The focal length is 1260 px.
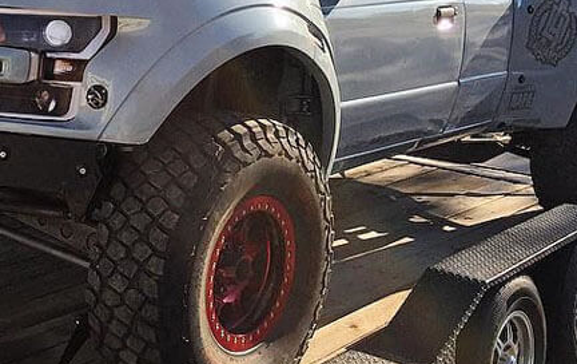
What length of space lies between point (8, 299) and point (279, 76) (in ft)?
4.35

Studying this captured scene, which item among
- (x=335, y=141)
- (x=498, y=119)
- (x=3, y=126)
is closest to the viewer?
(x=3, y=126)

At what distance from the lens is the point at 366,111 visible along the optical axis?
493 cm

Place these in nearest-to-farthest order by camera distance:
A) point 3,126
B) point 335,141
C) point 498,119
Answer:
point 3,126 < point 335,141 < point 498,119

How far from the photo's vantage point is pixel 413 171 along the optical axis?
7.39 metres

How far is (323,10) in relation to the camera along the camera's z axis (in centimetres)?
456

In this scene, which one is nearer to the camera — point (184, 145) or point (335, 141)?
point (184, 145)

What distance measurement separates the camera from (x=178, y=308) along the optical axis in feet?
11.8

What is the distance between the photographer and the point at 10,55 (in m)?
3.54

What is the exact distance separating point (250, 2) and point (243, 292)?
92 cm

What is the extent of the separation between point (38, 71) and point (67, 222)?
0.80 metres

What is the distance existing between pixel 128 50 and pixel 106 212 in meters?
0.48

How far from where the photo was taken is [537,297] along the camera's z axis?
471 cm

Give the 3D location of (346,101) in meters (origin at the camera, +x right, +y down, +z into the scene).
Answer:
(0.22, -0.31, 4.79)

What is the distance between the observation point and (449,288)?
4.28 metres

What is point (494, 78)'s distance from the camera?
582cm

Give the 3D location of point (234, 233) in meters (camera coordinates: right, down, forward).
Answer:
(-0.17, 0.16, 3.94)

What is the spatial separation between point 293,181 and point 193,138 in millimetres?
406

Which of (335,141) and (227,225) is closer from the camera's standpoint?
(227,225)

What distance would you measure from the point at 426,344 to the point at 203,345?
0.84 meters

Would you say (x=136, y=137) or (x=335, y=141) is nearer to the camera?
(x=136, y=137)

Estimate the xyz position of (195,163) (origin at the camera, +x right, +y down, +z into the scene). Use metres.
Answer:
(-0.27, -0.05, 3.70)

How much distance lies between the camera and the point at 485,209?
22.0 ft
